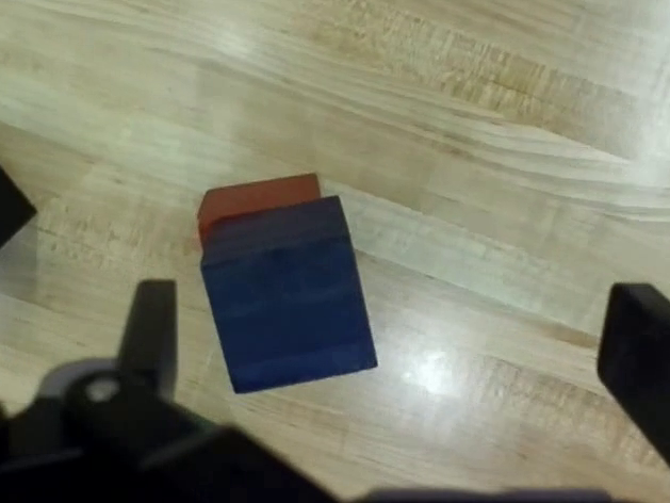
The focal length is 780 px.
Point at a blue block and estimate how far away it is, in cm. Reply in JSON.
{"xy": [293, 309], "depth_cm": 25.8}
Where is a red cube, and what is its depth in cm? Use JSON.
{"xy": [263, 195], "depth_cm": 33.2}
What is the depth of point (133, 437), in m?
0.102
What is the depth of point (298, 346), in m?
0.261
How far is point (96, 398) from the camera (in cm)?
11.0
